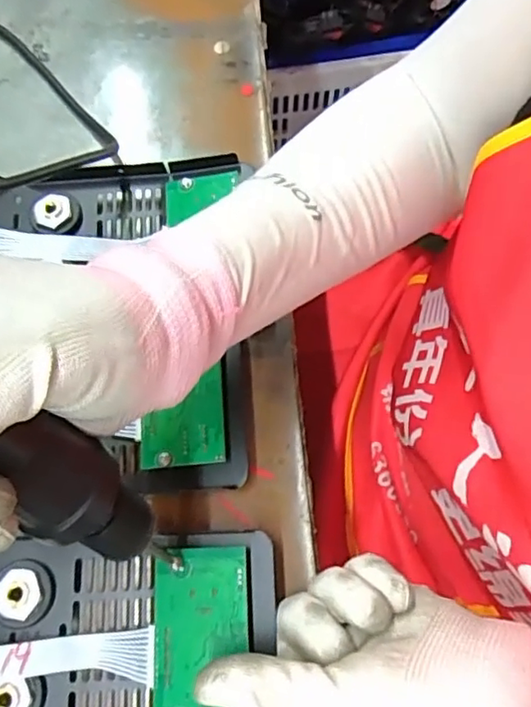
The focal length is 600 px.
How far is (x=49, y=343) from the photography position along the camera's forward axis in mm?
154

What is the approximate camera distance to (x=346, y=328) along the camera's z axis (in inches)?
20.32

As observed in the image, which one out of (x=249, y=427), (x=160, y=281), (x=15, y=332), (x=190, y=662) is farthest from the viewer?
(x=249, y=427)

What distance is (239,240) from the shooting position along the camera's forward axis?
230 mm

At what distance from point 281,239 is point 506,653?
18.2 cm

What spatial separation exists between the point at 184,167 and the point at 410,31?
2.464ft

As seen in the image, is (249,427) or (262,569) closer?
(262,569)

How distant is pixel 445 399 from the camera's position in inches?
13.26

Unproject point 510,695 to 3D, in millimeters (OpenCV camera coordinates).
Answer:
(89, 123, 221)

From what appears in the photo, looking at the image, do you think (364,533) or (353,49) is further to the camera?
(353,49)

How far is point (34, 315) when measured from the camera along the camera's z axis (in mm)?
162

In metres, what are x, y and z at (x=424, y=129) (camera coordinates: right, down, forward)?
(0.075, -0.106, 0.281)

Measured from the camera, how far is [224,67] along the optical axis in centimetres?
41.6

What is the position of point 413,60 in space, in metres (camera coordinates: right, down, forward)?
(0.073, -0.146, 0.294)

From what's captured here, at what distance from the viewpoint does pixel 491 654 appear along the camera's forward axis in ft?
0.760

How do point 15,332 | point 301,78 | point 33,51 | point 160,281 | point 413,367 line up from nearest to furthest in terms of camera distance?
point 15,332 < point 160,281 < point 413,367 < point 33,51 < point 301,78

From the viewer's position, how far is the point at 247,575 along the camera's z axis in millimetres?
285

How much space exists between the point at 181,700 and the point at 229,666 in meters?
0.046

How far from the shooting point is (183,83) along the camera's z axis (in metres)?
0.415

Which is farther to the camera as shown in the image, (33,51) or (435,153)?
(33,51)

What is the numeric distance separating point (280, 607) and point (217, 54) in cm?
36.0

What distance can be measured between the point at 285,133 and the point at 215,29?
62.0 centimetres

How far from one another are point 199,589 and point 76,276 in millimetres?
170
